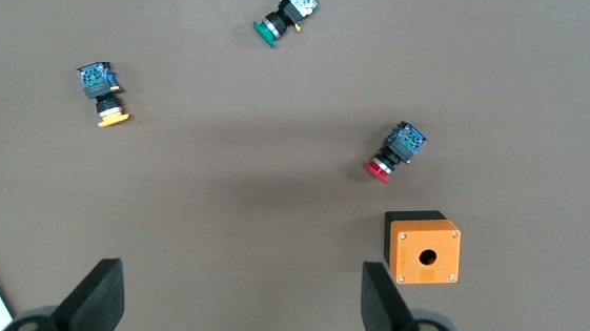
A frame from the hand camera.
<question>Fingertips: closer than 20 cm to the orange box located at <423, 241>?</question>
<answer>No.</answer>
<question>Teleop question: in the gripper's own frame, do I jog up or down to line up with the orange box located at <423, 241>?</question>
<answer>Down.</answer>
